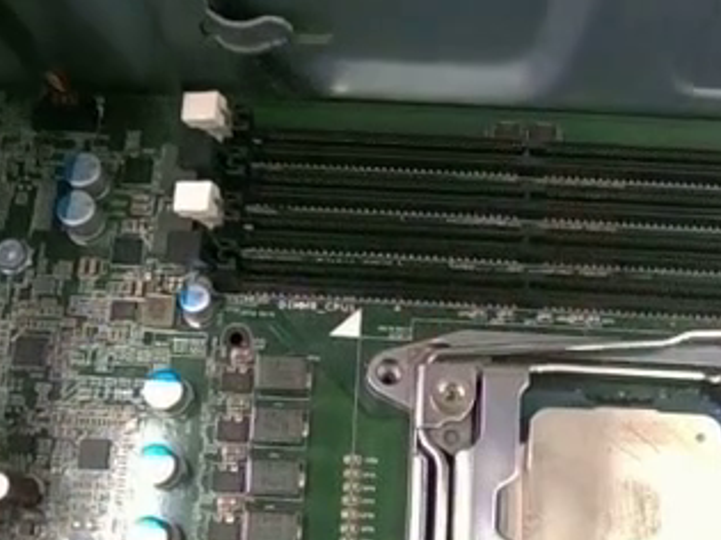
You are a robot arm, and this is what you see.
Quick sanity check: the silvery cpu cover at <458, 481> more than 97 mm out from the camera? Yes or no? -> Yes.
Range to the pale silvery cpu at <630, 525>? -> Maybe 168 mm.
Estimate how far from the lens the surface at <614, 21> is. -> 181 mm from the camera.
